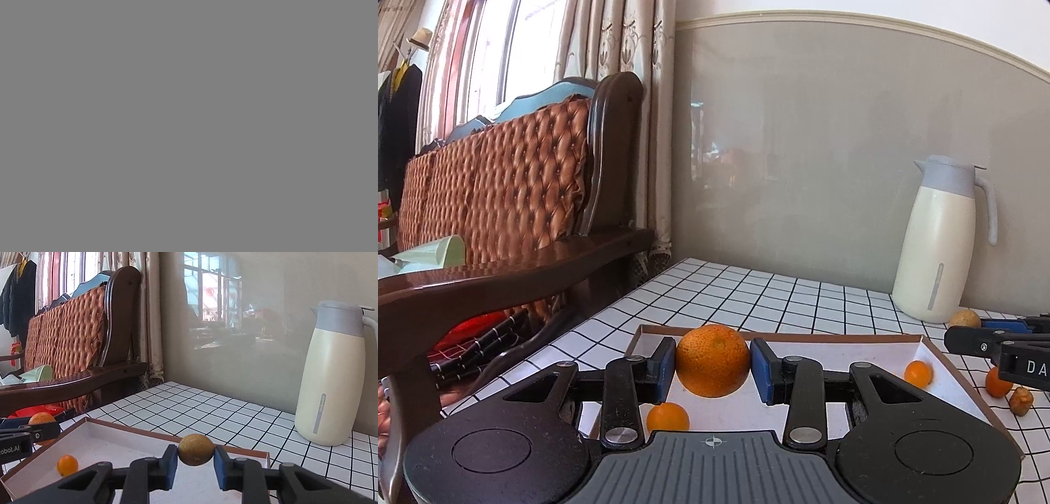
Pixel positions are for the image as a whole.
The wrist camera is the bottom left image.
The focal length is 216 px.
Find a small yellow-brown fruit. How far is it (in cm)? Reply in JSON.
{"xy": [195, 450], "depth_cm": 13.3}
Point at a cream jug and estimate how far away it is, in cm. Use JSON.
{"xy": [334, 376], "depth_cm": 31.8}
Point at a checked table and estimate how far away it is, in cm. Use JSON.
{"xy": [230, 410], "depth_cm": 51.2}
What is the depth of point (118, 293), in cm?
59.4
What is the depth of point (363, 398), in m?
0.395
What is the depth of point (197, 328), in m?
0.637
